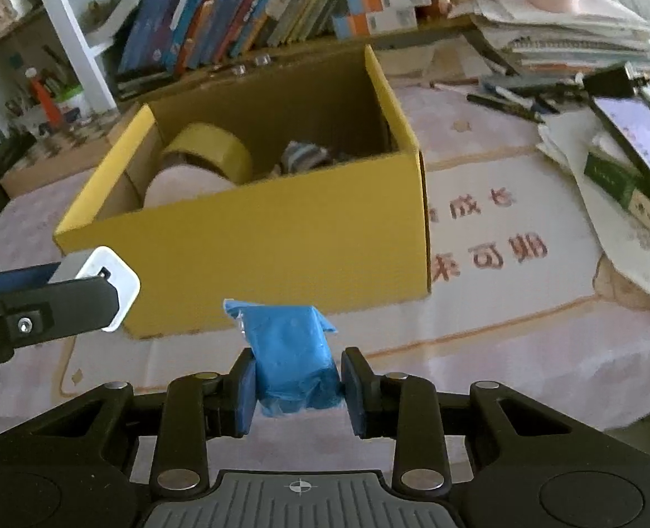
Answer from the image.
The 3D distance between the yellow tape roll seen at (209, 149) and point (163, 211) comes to 0.159 m.
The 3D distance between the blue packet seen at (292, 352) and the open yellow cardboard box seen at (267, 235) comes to 0.118 m.
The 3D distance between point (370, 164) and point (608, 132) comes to 0.267 m.
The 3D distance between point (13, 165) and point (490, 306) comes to 0.823 m.
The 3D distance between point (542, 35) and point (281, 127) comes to 0.389 m.
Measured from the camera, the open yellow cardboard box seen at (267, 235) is 0.237 m away.
